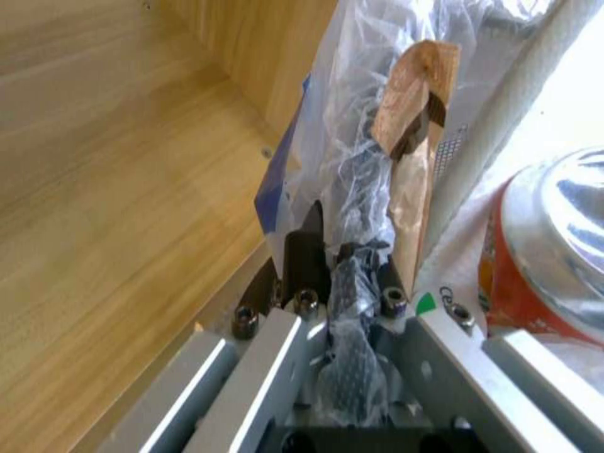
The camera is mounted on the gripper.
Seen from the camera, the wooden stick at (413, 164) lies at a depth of 11 cm.
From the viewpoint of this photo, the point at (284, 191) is 17 cm away.
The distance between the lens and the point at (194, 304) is 30 cm.
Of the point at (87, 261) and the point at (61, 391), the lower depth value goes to the point at (61, 391).
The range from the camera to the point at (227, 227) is 34 cm.
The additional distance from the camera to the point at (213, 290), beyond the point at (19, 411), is 9 cm.
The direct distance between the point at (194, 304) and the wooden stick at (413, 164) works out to 25 cm.
